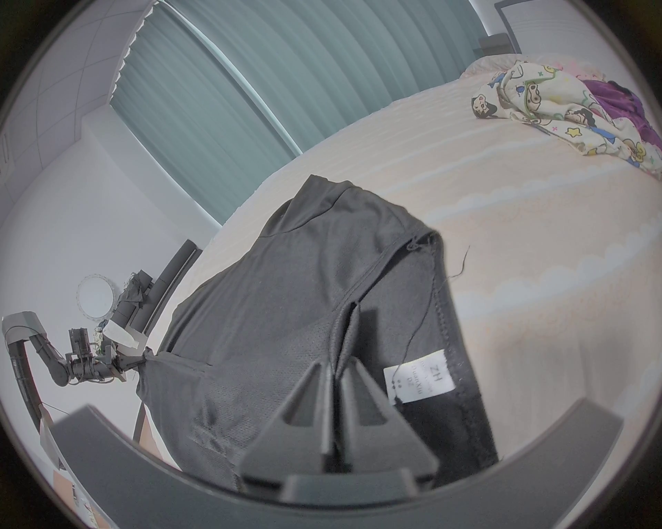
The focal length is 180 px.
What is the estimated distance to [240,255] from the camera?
1.132 feet

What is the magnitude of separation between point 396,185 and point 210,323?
11.78 inches

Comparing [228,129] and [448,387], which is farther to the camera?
[228,129]

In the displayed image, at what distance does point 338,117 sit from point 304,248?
4.654ft

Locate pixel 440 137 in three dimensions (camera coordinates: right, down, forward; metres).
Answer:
(0.166, -0.192, 0.208)

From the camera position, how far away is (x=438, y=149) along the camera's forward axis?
0.190 meters

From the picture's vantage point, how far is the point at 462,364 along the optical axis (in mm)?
64

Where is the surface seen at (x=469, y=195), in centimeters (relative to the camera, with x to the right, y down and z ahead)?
(11.4, -5.6, 11.8)

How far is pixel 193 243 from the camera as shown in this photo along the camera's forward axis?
1.866 m

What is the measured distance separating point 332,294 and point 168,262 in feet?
8.242

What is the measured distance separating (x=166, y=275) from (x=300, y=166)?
6.360 ft

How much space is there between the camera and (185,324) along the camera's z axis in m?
0.279

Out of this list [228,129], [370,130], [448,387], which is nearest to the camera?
[448,387]

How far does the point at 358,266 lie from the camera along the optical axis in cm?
13.5

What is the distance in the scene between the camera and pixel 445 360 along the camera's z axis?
0.069 metres

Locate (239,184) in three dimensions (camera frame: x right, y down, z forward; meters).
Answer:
(-0.980, -0.858, 1.696)

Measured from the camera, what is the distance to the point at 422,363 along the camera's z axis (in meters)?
0.074

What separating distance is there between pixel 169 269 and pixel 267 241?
213.9cm

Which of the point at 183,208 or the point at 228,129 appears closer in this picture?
the point at 228,129

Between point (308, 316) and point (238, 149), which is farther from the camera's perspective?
point (238, 149)

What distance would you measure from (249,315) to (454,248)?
0.621 ft

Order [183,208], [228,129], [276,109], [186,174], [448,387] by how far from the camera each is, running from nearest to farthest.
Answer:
[448,387], [276,109], [228,129], [186,174], [183,208]

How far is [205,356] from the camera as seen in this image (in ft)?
0.561
